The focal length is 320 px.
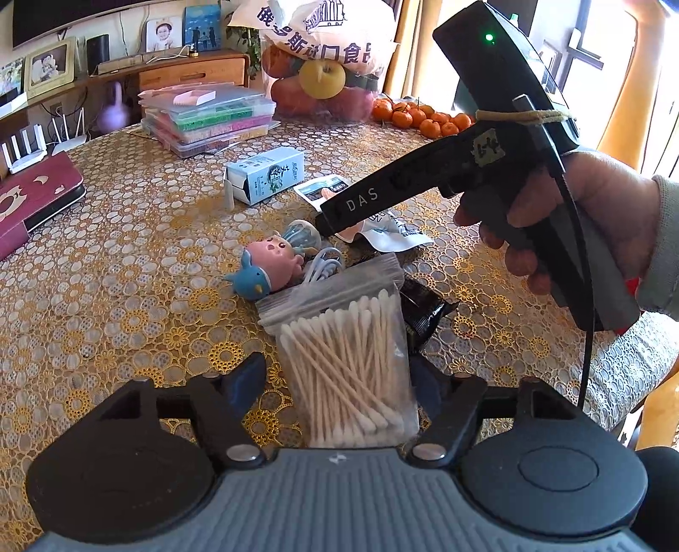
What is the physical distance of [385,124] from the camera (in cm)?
49.1

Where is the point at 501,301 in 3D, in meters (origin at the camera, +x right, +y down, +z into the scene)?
(0.130, 0.015, 0.226)

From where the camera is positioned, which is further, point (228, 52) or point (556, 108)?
point (228, 52)

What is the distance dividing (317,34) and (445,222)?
0.29m

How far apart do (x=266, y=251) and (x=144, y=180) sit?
21.2 centimetres

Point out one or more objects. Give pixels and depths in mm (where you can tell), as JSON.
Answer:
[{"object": "black packet", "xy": [424, 314], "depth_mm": 169}, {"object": "white cable", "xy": [322, 265]}]

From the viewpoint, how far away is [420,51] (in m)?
1.24

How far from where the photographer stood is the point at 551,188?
0.364ft

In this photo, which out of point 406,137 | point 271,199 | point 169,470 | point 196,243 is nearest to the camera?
point 169,470

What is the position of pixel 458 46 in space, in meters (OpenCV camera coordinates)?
(0.054, -0.105, 0.104)

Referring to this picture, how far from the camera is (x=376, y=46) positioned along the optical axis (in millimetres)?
359

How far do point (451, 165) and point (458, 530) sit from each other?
0.444 ft

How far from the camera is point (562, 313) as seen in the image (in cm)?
22.6

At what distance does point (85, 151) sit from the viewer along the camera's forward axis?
1.083 feet

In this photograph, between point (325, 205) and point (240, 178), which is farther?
point (240, 178)

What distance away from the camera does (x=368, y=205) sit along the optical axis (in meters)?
0.15

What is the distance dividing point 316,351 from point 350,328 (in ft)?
0.06

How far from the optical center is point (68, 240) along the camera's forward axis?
0.682 ft
